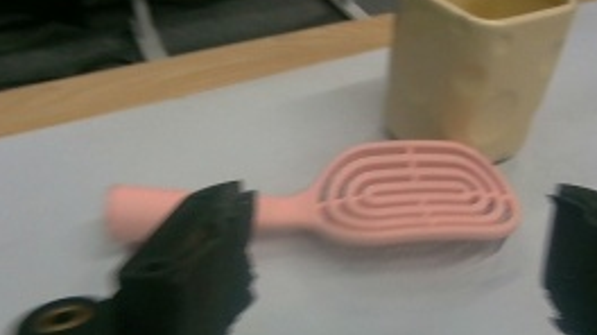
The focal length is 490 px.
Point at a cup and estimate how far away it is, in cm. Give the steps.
Pixel: (453, 73)
Endpoints: (393, 36), (552, 73)
Size in the image = √((552 − 393)² + (73 − 36)²) = 163 px
True size ≈ 9.7 cm
Distance = focal length × true size ÷ size in the image = 490 × 9.7 ÷ 163 = 29.2 cm
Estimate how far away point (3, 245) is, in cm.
26.4
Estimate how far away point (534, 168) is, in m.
0.342
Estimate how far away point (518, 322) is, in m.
0.253
